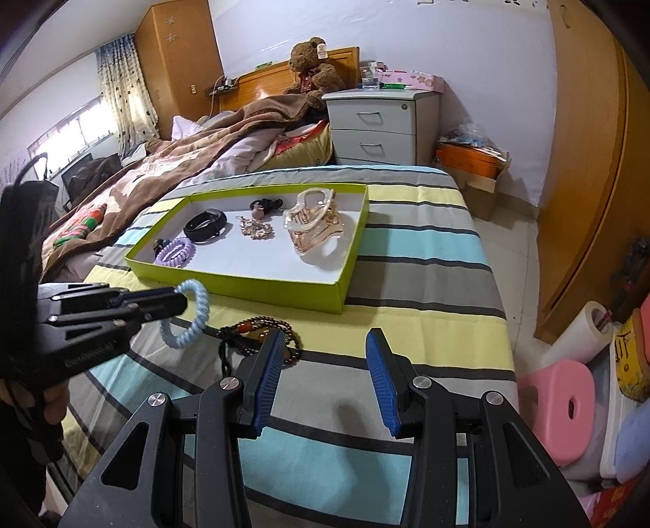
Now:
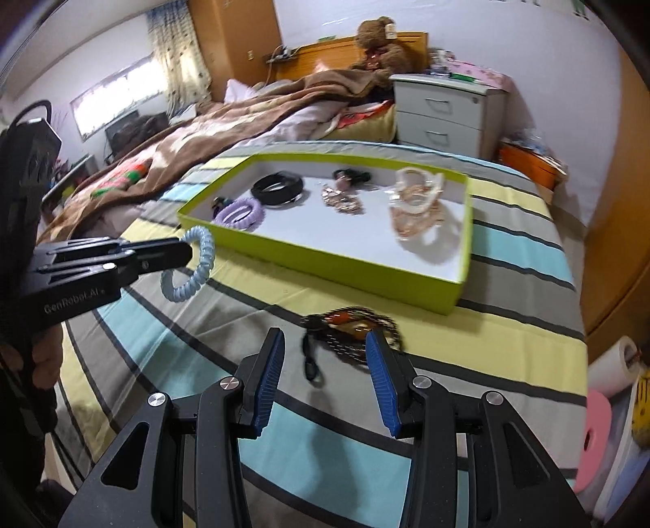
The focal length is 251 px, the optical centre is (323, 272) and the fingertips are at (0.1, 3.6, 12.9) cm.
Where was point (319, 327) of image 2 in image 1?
[229, 336]
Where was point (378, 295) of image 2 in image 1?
[281, 305]
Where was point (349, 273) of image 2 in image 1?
[255, 290]
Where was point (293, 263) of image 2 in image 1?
[215, 289]
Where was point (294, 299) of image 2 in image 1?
[216, 318]
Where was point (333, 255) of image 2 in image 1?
[241, 278]
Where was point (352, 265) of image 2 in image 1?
[257, 284]
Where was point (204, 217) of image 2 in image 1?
[147, 259]
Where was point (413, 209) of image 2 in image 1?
[303, 227]
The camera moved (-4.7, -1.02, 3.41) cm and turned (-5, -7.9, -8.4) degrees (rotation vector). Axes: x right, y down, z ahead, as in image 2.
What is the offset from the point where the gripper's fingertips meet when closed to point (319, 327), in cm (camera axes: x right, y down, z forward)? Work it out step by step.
In image 1: (229, 336)
Lens distortion: too large to triangulate
Depth ≈ 15.6 cm
Right of the camera = (x - centre x) × depth / focal length = (319 - 323) × 15.6 / 251 = -0.2 cm
Down from the camera = (y - centre y) × depth / focal length = (327 - 272) × 15.6 / 251 = 3.4 cm
From the fingertips = (right, down, depth) - fingertips = (-0.2, 3.4, 15.6) - (0.1, 3.6, 12.9) = (-0.3, -0.2, 2.7) cm
If I closed now, would that point be between the fingertips? no
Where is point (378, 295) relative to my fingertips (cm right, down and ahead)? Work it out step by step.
In image 1: (281, 305)
Lens distortion: small
Without the rotation = (281, 305) rotated by (5, 7.9, 8.4) degrees = (313, 279)
Shift in x = 313 - 378 = -65 px
Pixels from centre = 313 - 323 = -10 px
Depth = (focal length × move right - pixels from centre × move ahead) / shift = (251 × (-4.7) - (-10) × 3.41) / (-65) = (-1179.7 - (-34.1)) / (-65) = -1145.6 / (-65) = 17.6 cm
Right of the camera = (x - centre x) × depth / focal length = (378 - 323) × 17.6 / 251 = 3.9 cm
Down from the camera = (y - centre y) × depth / focal length = (295 - 272) × 17.6 / 251 = 1.6 cm
From the fingertips = (right, down, depth) - fingertips = (3.9, 1.6, 17.6) - (0.1, 3.6, 12.9) = (3.8, -2.0, 4.7) cm
If I closed now, would that point be between the fingertips? no
